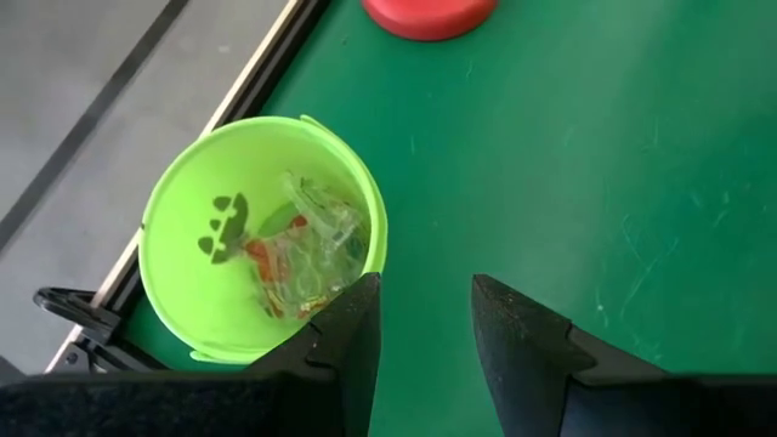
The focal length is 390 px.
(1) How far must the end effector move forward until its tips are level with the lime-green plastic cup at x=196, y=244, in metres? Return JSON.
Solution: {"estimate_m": 0.163}
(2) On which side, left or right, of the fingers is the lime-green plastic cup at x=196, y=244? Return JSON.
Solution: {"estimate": "left"}
